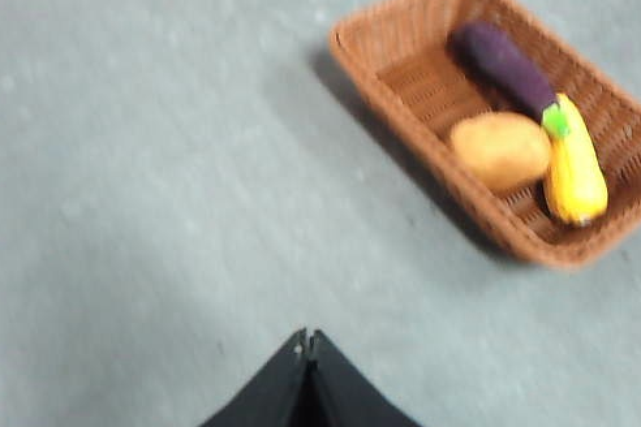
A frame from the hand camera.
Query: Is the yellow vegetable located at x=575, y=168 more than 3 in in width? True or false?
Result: False.
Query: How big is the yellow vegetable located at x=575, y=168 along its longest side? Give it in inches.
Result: About 4.0 in.
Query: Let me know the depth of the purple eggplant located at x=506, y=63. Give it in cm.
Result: About 54.6 cm.
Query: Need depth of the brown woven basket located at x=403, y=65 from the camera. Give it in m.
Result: About 0.601 m.
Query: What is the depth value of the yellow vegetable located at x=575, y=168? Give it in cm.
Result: About 48.8 cm.
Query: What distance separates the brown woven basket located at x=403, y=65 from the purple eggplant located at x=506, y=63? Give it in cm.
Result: About 10.3 cm.
